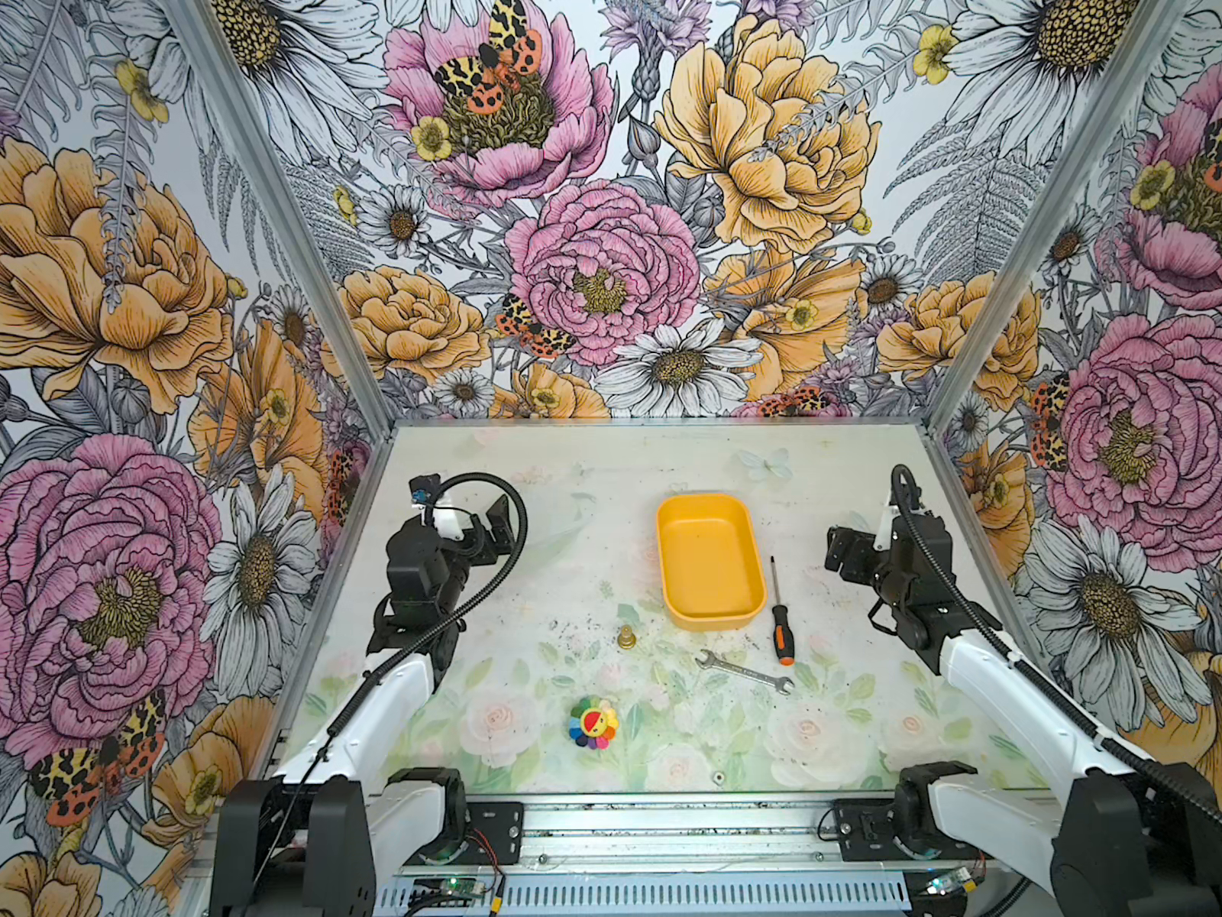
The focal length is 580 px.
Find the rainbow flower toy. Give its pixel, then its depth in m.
(595, 720), 0.831 m
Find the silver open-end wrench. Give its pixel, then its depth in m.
(709, 660), 0.908 m
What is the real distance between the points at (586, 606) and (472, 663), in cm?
19.9
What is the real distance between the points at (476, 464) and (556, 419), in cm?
20.9
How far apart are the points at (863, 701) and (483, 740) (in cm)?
56.3
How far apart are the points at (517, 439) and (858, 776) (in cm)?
85.8
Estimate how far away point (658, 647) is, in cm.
91.9
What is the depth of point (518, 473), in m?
1.15
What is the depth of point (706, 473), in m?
1.16
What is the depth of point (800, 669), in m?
0.90
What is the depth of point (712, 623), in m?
0.94
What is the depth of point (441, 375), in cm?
119.1
